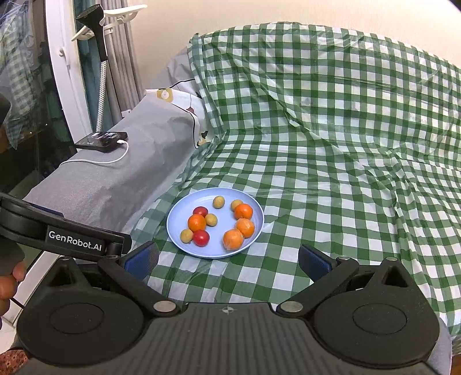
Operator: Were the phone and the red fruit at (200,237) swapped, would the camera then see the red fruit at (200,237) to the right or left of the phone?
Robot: left
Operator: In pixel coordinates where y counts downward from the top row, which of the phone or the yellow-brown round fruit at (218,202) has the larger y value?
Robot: the yellow-brown round fruit
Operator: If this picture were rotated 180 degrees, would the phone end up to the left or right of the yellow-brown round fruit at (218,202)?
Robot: right
